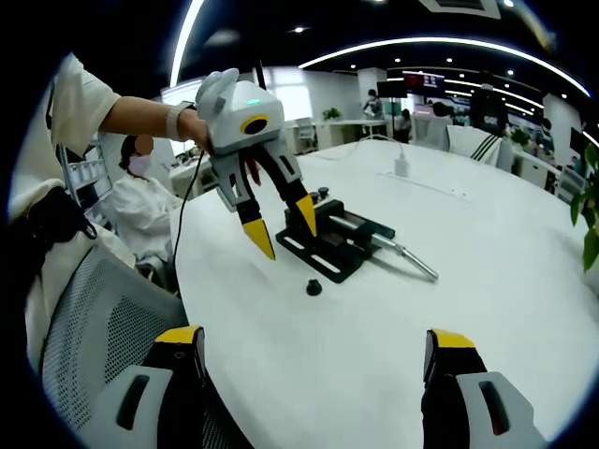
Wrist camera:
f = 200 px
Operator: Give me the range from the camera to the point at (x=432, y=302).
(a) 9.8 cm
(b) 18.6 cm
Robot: (b) 18.6 cm
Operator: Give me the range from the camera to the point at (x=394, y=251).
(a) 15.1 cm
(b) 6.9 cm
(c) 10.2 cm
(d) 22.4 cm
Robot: (d) 22.4 cm
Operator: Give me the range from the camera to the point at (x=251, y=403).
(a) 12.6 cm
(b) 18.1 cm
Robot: (a) 12.6 cm
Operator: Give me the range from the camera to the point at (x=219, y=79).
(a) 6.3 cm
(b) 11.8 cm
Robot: (b) 11.8 cm
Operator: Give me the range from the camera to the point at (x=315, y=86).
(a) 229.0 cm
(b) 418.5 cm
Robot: (b) 418.5 cm
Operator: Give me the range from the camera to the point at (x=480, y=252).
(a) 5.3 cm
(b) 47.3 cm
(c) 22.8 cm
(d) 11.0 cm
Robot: (c) 22.8 cm
